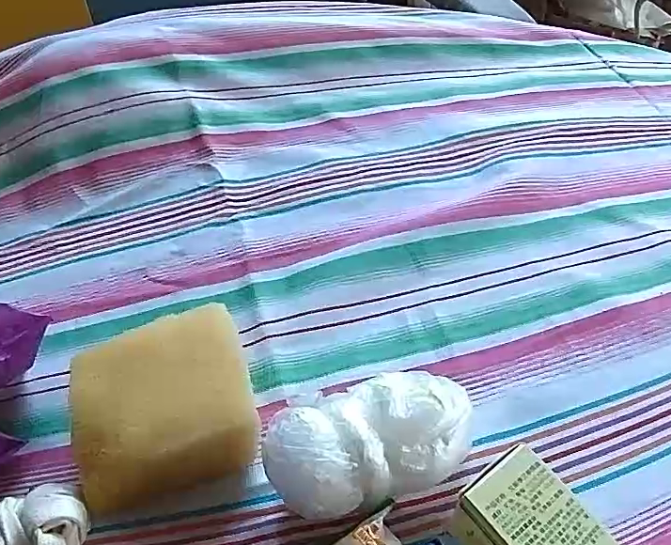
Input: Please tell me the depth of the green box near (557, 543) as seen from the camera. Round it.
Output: 15 cm
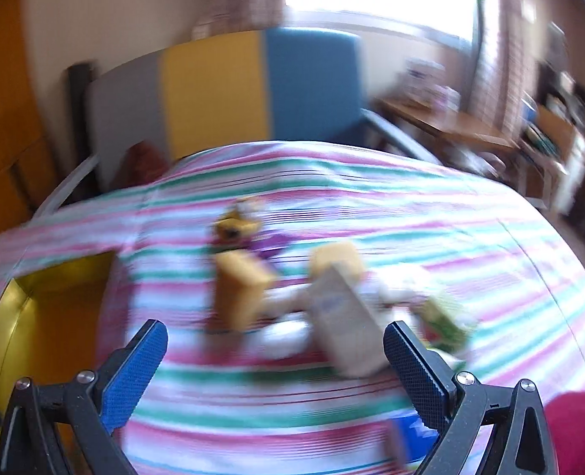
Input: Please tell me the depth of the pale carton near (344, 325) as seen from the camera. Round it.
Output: 20 cm
